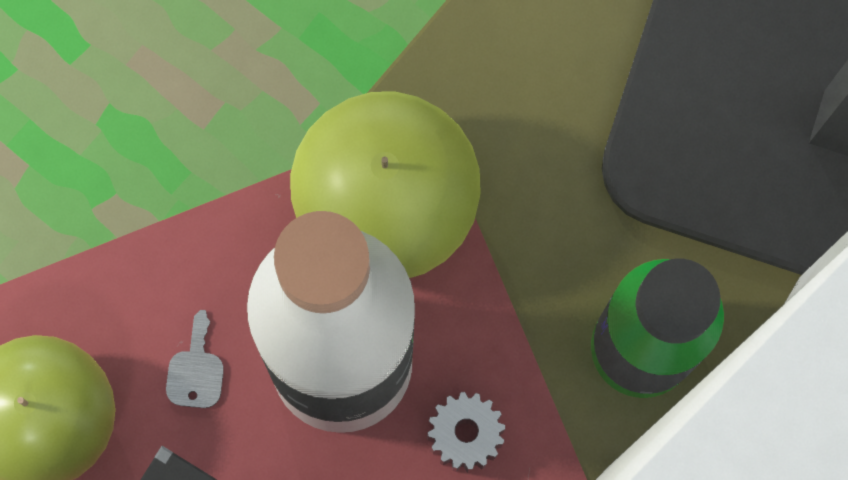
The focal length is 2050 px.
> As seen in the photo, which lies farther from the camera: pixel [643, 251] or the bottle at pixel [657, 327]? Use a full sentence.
As for pixel [643, 251] and the bottle at pixel [657, 327], the farther away is pixel [643, 251].
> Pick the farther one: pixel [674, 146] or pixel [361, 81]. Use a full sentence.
Measured from the camera, the farther of pixel [674, 146] and pixel [361, 81] is pixel [361, 81].
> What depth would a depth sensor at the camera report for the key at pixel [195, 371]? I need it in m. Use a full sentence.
Along the camera's viewing axis, the key at pixel [195, 371] is 0.865 m out.
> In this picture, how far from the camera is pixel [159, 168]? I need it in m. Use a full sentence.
Pixel [159, 168] lies at roughly 1.531 m from the camera.
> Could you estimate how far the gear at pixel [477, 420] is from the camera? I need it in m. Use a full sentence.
The range from the camera to the gear at pixel [477, 420] is 0.847 m.
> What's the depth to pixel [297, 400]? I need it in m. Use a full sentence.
Along the camera's viewing axis, pixel [297, 400] is 0.786 m out.
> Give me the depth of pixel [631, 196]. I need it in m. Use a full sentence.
The camera sees pixel [631, 196] at a depth of 0.876 m.
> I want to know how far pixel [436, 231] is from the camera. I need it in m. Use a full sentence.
The distance between the lens and pixel [436, 231] is 0.820 m.
